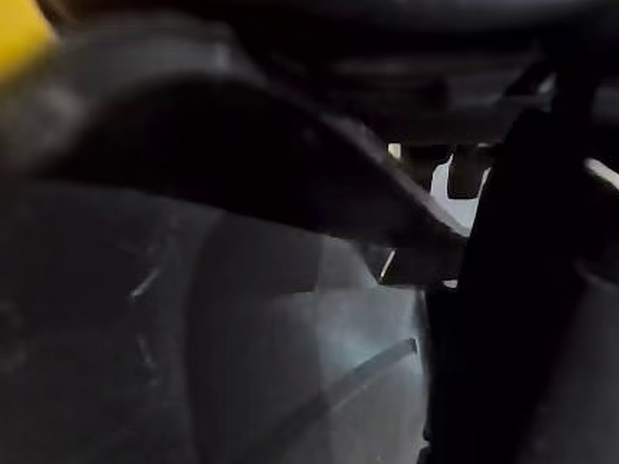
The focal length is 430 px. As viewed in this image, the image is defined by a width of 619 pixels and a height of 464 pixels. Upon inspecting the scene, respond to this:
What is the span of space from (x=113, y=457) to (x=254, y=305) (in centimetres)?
3.0

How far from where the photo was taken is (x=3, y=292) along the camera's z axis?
50mm

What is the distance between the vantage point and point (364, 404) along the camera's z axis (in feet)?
0.306

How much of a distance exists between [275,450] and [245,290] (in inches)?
1.09

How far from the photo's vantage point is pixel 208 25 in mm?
51

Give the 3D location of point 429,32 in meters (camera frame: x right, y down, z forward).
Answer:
(0.012, -0.021, 0.044)

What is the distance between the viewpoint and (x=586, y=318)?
4.0 cm

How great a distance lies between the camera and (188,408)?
63 mm

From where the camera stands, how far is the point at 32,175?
55 mm

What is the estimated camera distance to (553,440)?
1.70 inches

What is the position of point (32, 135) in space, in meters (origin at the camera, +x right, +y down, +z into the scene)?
(-0.031, -0.011, 0.055)

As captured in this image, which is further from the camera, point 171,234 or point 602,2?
point 171,234

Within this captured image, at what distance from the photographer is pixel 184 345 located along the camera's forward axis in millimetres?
66

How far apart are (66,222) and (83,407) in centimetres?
2.1

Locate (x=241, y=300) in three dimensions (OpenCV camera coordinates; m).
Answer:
(-0.011, 0.011, 0.074)

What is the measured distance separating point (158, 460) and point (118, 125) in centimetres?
4.1

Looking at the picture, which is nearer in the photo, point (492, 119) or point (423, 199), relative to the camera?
point (492, 119)

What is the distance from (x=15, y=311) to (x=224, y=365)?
0.097 ft

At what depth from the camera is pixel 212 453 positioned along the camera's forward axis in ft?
0.212

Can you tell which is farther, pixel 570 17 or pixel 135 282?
pixel 135 282
